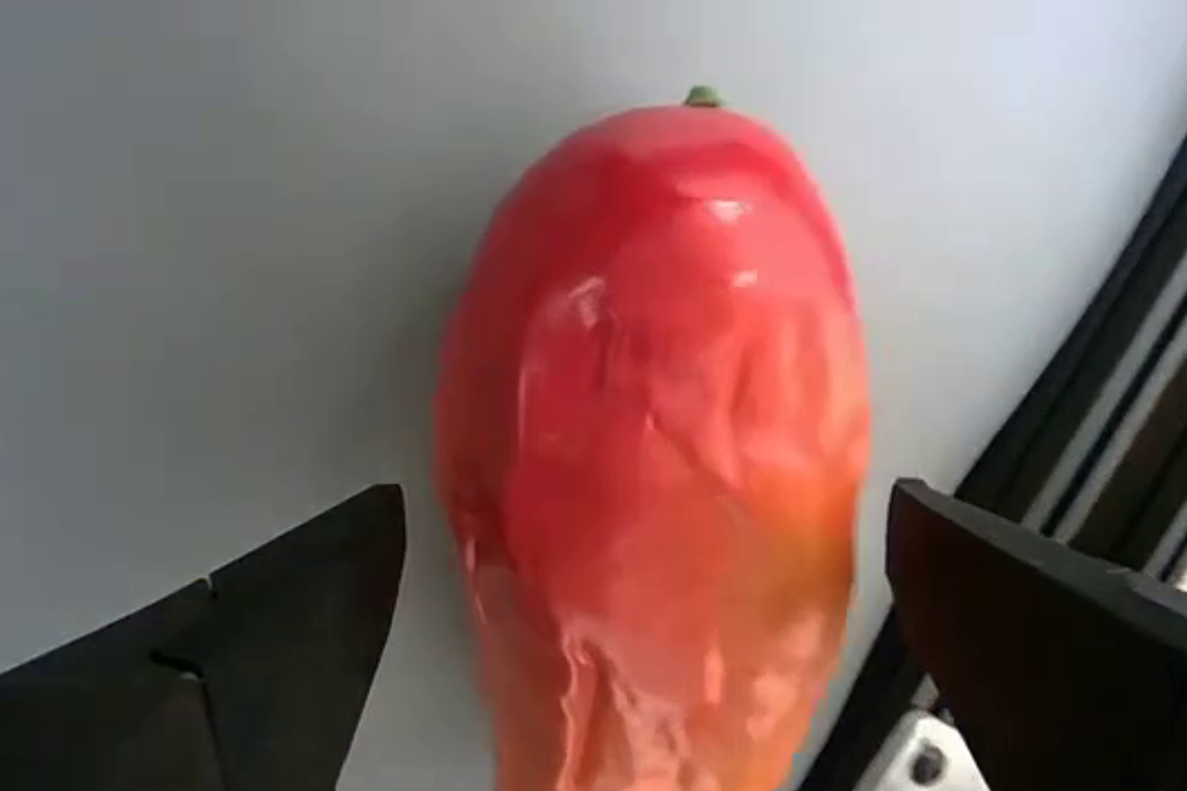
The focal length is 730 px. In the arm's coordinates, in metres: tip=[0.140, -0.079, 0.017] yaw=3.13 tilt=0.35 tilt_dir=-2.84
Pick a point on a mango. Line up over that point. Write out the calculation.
Mango: at (650, 426)
Spot straight below the gripper: (658, 524)
Error right in the image ~ -0.010 m
Error up in the image ~ 0.022 m
Image right, in the arm's axes = (cos(yaw), sin(yaw)) = (cos(3.13), sin(3.13)) = (-1.000, 0.012)
Image up, in the arm's axes = (-sin(yaw), cos(yaw)) = (-0.012, -1.000)
Move = error right * image right + error up * image up = -0.010 * (-1.000, 0.012) + 0.022 * (-0.012, -1.000) = (0.010, -0.022) m
New position = tip + move = (0.140, -0.079) + (0.010, -0.022) = (0.150, -0.101) m
Length of the move = sqrt(0.010**2 + (-0.022)**2) = 0.024 m
Lined up to begin with (within 0.02 m)? 0.024 >= 0.02, so no
